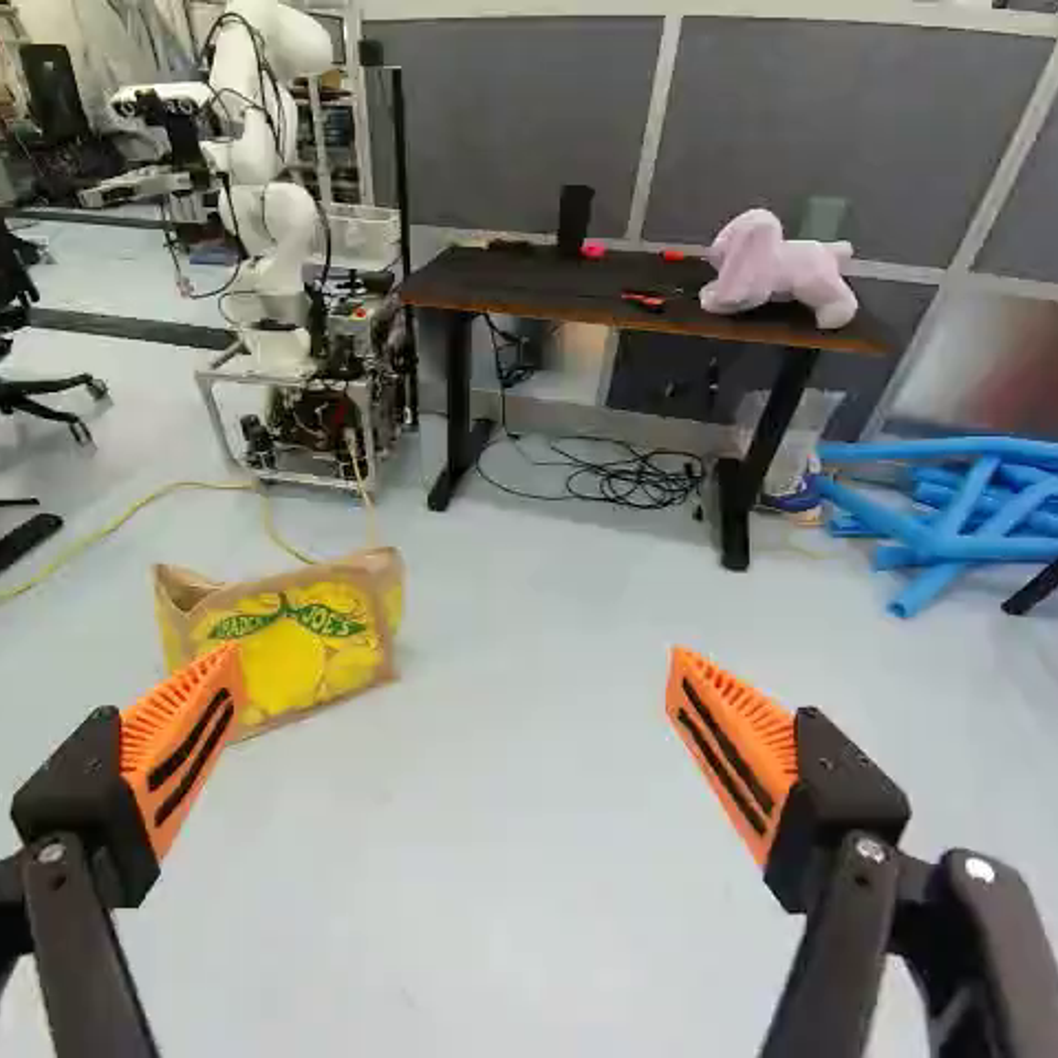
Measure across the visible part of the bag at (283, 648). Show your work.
Actual size ~ 29.4 cm
Edges: (278, 575), (289, 718)
Size in pixels = sqrt((289 - 278)**2 + (718 - 575)**2) = 143 px
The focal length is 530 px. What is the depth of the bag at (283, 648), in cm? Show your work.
Depth = focal length * actual size / size in pixels = 530 * 29.4 / 143 = 109.0 cm
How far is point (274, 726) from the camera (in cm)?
107.9
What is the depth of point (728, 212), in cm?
143.1
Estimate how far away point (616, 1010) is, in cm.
75.4
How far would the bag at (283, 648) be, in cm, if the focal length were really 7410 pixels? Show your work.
Depth = focal length * actual size / size in pixels = 7410 * 29.4 / 143 = 1523.5 cm
